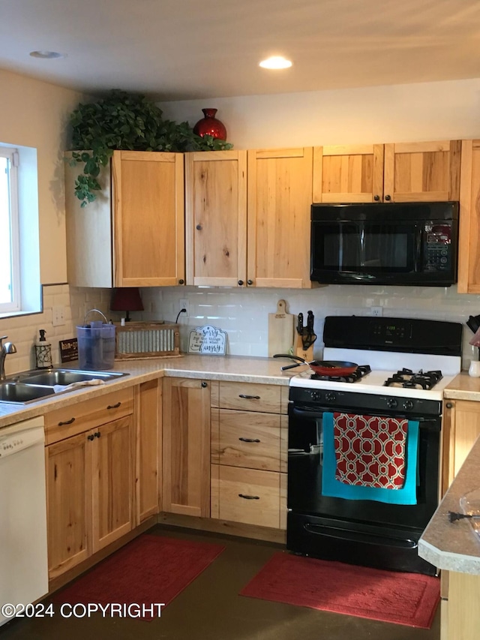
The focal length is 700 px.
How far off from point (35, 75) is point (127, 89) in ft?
1.76

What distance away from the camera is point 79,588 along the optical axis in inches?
128

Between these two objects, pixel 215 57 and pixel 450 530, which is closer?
pixel 450 530

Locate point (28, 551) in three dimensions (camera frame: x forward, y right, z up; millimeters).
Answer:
(2912, -881, -963)

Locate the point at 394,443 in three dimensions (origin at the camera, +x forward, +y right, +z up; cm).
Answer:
(333, 74, -59)

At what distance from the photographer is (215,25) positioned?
2.84m

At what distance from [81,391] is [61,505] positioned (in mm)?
522

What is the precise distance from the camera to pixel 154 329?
14.0ft

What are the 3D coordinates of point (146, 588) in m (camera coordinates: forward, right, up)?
(3.23, -0.43, -1.24)

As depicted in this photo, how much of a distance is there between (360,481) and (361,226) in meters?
1.31

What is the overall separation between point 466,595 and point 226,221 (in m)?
2.76

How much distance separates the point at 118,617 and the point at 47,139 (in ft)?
8.34

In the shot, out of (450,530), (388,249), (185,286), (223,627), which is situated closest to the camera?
(450,530)

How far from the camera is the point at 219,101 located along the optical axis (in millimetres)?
4281

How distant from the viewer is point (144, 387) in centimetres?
378

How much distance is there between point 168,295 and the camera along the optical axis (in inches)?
180

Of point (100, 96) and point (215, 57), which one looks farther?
point (100, 96)

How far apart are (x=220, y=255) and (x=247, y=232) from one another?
8.6 inches

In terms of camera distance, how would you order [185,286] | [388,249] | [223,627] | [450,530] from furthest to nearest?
[185,286]
[388,249]
[223,627]
[450,530]

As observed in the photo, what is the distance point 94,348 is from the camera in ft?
12.6

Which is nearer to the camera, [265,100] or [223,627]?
[223,627]

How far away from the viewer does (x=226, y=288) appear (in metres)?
4.42

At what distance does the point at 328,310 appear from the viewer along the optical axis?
4.16 m
